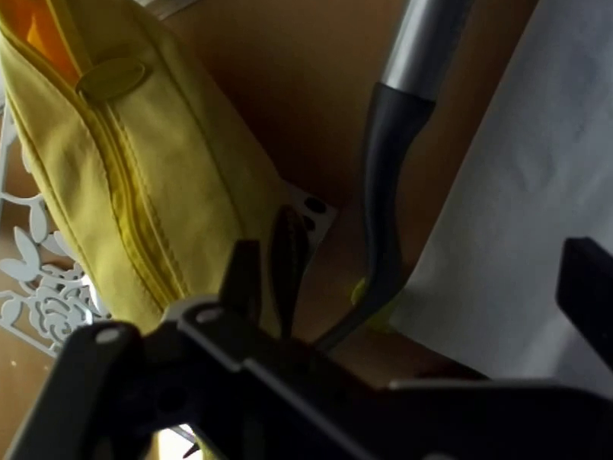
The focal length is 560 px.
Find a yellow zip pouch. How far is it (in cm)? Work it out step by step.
Pixel: (163, 188)
Opposite edges: (45, 200), (221, 92)
Size in pixels = sqrt((221 - 45)^2 + (200 - 92)^2) = 206 px
Physical size: about 8.2 cm
Distance from the camera = focal length * physical size / size in pixels = 560 * 8.2 / 206 = 22.3 cm
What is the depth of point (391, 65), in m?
0.204
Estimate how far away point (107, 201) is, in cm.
21.0
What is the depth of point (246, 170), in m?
0.214
